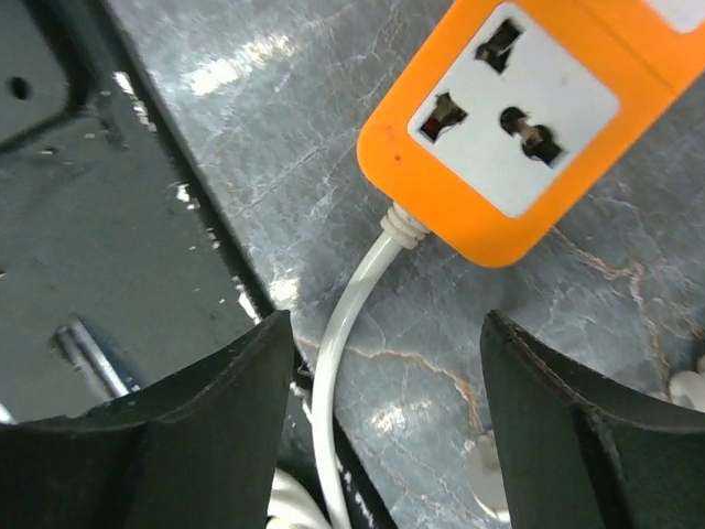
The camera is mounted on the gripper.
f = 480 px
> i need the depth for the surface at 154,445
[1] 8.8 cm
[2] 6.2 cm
2
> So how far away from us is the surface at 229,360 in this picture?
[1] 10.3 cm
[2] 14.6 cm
1
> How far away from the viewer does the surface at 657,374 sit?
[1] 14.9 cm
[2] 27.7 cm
1
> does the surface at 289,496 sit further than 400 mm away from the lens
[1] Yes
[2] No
2
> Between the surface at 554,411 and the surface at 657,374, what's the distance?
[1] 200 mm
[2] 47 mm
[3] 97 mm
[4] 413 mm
3
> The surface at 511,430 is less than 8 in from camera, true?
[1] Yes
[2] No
1
